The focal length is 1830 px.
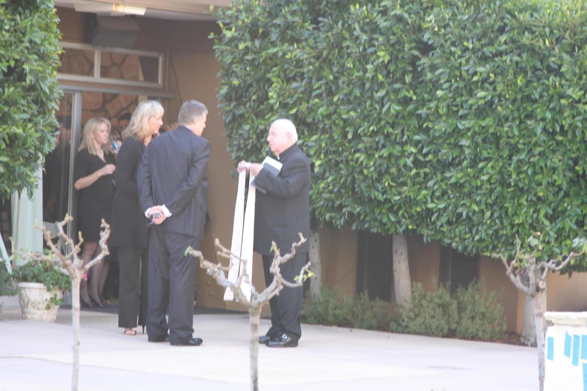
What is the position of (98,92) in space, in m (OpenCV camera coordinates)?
(-2.42, -1.29, 22.77)

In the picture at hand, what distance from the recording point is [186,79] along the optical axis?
23.1m

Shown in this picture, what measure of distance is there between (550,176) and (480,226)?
103cm

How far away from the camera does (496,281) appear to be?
18.7 m

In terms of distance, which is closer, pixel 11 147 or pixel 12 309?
pixel 11 147

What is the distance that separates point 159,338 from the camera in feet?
50.3

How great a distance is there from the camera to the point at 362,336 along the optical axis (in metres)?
17.5

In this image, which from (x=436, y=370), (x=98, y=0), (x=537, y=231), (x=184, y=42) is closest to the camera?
(x=436, y=370)

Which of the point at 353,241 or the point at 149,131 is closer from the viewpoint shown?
the point at 149,131

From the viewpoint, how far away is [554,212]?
15969 millimetres

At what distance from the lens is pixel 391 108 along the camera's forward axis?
17.2 metres

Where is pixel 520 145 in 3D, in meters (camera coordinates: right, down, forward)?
(1.97, -0.43, 15.90)

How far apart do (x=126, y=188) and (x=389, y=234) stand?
12.2 feet

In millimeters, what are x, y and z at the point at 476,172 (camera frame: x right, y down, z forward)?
(1651, -207, 16453)

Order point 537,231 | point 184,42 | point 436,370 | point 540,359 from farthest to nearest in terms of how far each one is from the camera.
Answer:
point 184,42 → point 537,231 → point 436,370 → point 540,359

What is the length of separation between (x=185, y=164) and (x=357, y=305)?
192 inches

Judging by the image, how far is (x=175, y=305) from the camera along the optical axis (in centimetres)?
1470

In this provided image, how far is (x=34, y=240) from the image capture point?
21047 mm

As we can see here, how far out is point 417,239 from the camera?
19859mm

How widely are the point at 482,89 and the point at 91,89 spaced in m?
7.41

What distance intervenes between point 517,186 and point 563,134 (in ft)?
2.23

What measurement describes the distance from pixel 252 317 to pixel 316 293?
1216 centimetres

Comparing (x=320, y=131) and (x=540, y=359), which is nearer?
(x=540, y=359)
